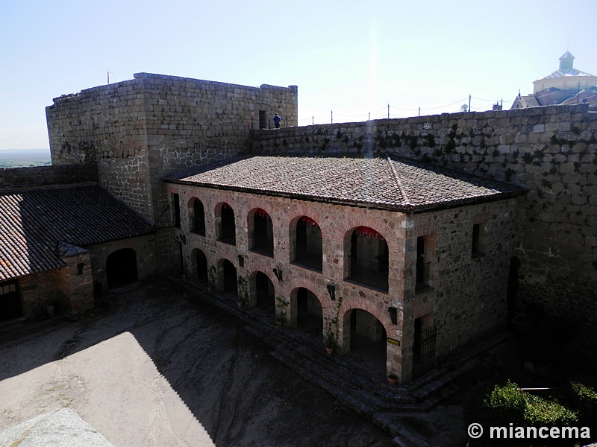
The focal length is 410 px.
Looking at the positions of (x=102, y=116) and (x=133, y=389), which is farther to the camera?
(x=102, y=116)

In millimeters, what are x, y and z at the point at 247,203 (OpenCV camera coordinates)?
(-1839, -738, 14898)

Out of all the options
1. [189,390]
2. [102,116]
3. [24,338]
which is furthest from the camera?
[102,116]

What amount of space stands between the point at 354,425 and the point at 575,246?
8.27 metres

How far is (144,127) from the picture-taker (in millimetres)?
18828

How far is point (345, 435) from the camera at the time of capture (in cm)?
977

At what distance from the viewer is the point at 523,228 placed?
13.2 metres

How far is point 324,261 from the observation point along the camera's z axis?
1227cm

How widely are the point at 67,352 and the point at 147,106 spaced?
35.4 ft

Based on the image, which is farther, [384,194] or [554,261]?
[554,261]

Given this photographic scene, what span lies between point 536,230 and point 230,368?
410 inches

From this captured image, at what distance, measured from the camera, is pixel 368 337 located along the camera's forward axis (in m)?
13.6

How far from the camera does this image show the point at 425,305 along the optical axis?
36.3 feet

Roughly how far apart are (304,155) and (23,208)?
40.7 feet

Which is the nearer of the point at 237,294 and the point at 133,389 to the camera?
the point at 133,389

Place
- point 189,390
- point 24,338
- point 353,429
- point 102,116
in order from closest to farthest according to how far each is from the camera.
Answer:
point 353,429 → point 189,390 → point 24,338 → point 102,116

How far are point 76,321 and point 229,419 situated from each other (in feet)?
28.7

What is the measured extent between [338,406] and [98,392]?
6775 mm

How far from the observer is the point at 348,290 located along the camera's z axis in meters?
11.7

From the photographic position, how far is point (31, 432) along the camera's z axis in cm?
805

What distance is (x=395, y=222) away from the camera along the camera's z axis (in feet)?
33.2

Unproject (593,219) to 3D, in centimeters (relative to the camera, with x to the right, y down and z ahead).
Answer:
(833, -12, 1170)

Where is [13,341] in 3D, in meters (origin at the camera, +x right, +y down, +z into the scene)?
(-10.03, 4.16, 14.56)
